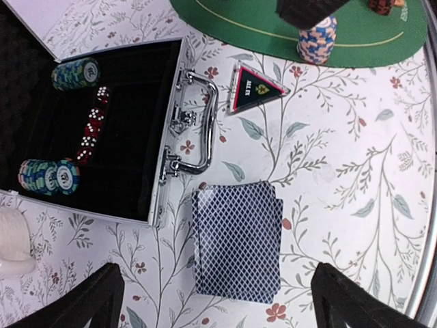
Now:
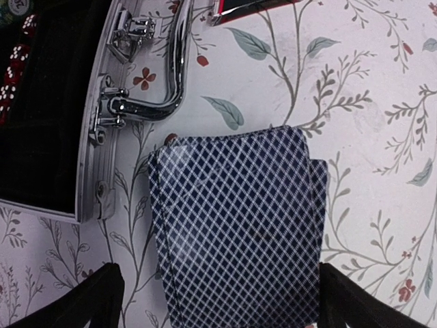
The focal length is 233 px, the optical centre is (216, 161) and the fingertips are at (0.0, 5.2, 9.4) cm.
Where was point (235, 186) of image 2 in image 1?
[236, 211]
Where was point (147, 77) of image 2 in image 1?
[189, 146]
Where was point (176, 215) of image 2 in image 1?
[205, 224]
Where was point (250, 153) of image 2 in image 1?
[245, 195]
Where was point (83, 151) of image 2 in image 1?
[155, 188]
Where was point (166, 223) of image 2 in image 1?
[200, 229]
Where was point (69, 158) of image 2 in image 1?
[148, 191]
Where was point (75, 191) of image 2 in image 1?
[149, 210]
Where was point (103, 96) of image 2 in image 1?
[166, 158]
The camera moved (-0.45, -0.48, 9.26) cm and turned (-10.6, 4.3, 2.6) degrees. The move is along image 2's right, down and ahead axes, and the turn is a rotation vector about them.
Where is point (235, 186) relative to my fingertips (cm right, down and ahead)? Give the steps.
Same point in image 1: (236, 211)
Lens distortion: small
Without the rotation = (236, 211) rotated by (10.6, -4.3, -2.6) degrees = (219, 167)
Parallax in y = 167 - 186 = -19 px
Pixels from centre = 167 - 161 = 6 px
Depth = (focal length * move down - pixels from centre * move ahead) / parallax = (233 * (-0.48) - 6 * 9.26) / (-19) = (-111.84 - 55.56) / (-19) = -167.4 / (-19) = 8.8 cm
Right of the camera = (x - centre x) * depth / focal length = (235 - 216) * 8.8 / 233 = 0.7 cm
Down from the camera = (y - centre y) * depth / focal length = (186 - 161) * 8.8 / 233 = 0.9 cm
From the fingertips = (right, down, depth) - fingertips = (0.7, 0.9, 8.8) - (0.0, 5.2, 9.4) = (0.7, -4.3, -0.6) cm
Between the fingers? no
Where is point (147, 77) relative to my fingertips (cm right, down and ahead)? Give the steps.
Same point in image 1: (189, 146)
Lens distortion: too large to triangulate
Depth by eye ~ 12.8 cm
Right of the camera ~ -4.1 cm
Down from the camera ~ -4.9 cm
From the fingertips = (right, down, depth) - fingertips = (-4.1, -4.9, 12.8) - (0.0, 5.2, 9.4) = (-4.1, -10.1, 3.4) cm
Between the fingers? no
